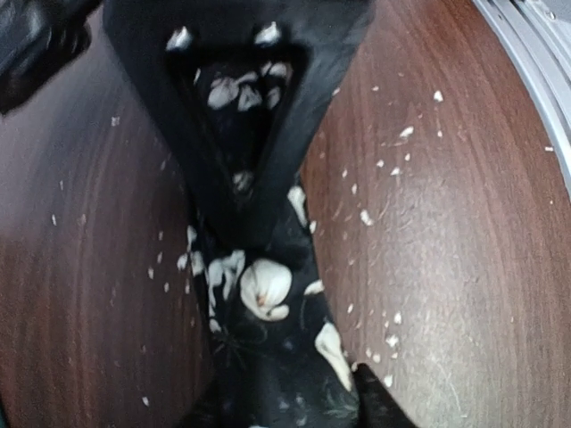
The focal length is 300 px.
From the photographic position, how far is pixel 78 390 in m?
0.100

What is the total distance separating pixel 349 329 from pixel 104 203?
12.7 cm

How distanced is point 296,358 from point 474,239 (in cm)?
8.4

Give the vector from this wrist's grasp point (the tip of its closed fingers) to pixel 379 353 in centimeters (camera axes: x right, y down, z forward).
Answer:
(3.0, -0.6, 0.4)

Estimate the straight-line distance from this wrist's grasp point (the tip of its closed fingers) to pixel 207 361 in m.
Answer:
0.035

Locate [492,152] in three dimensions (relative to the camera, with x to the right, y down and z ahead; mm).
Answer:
(95, -34, 119)

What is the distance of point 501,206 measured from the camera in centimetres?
11.0

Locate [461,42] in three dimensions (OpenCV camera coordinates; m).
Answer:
(0.107, -0.114, 0.146)

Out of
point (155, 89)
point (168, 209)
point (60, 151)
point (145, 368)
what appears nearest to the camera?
point (155, 89)

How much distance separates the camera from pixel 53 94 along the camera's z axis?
173 mm

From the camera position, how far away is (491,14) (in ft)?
0.516

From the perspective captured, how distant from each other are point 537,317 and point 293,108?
0.409ft

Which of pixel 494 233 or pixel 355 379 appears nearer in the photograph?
pixel 355 379

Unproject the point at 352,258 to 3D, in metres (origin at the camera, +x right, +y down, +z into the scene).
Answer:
(0.022, 0.013, 0.110)

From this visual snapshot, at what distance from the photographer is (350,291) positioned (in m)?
0.106

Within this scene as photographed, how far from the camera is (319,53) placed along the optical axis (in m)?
0.063

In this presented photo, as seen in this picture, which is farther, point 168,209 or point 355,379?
point 168,209

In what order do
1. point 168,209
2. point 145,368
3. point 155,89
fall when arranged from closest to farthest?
point 155,89, point 145,368, point 168,209

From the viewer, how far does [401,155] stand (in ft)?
0.401

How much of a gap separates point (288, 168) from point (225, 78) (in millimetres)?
87

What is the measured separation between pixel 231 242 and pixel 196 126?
37mm

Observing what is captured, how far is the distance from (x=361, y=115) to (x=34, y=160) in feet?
0.689

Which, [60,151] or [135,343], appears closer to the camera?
[135,343]

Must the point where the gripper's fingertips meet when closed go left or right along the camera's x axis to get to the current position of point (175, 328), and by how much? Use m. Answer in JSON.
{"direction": "left", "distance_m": 0.047}

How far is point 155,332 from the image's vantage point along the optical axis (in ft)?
0.352

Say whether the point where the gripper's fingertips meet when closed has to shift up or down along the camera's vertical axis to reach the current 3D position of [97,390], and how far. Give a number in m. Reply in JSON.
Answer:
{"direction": "down", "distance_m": 0.021}

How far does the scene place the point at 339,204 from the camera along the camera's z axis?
0.386 feet
